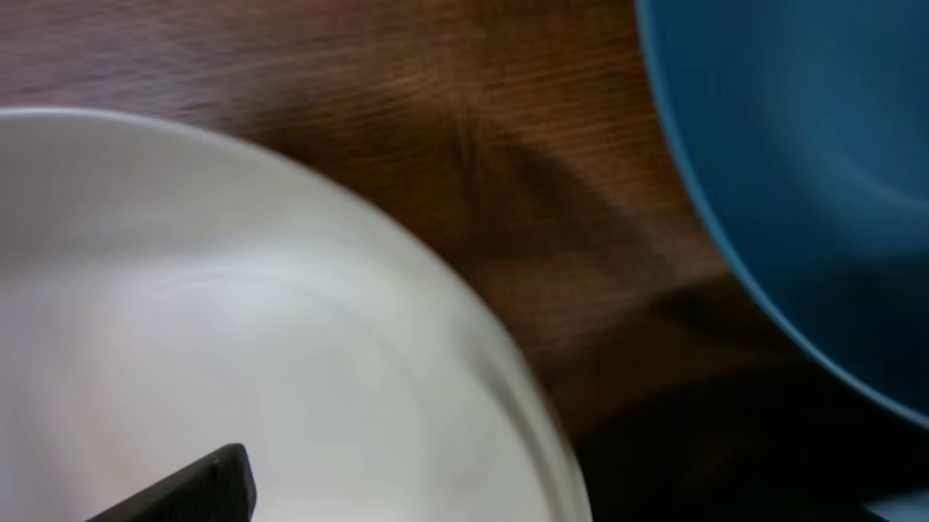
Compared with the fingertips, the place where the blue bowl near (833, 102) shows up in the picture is higher.
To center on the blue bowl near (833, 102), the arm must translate right.
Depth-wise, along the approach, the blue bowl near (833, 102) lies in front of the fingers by 2.4 in.
